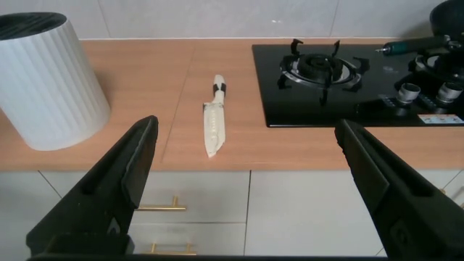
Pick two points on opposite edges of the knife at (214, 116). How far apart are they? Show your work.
True span ≈ 4.2 cm
Edge pixels: (203, 116), (224, 116)
Span in pixels = 224 - 203 = 21 px
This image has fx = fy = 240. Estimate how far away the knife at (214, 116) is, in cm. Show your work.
Distance = focal length · true span / span in pixels = 240 · 4.2 / 21 = 48.0 cm
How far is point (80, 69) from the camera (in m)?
0.399
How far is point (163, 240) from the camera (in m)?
0.634
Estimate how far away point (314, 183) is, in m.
0.439
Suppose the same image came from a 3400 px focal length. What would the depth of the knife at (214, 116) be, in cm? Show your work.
Distance = focal length · true span / span in pixels = 3400 · 4.2 / 21 = 680.0 cm
